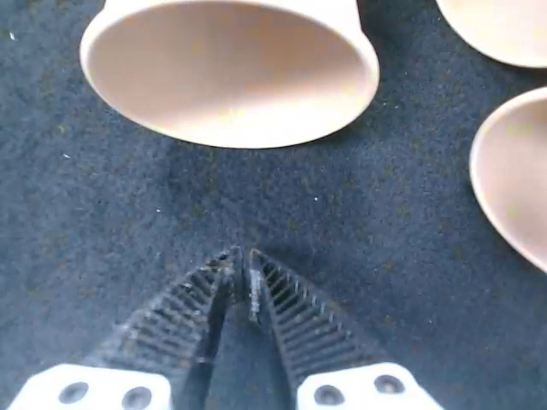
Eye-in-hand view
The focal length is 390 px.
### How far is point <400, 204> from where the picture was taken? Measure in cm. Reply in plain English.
Along the camera's viewing axis, point <400, 204> is 14.1 centimeters out.

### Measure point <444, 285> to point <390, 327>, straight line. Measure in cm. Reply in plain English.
Taking depth into account, point <444, 285> and point <390, 327> are 2.4 centimeters apart.

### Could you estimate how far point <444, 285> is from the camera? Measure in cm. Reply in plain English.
The camera's distance to point <444, 285> comes out to 13.5 centimeters.

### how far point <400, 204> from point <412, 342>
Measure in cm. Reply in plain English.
The Euclidean distance from point <400, 204> to point <412, 342> measures 4.8 centimeters.

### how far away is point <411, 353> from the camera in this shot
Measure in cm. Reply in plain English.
The depth of point <411, 353> is 13.2 centimeters.

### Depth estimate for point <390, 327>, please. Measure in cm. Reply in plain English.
The camera is separated from point <390, 327> by 13.3 centimeters.

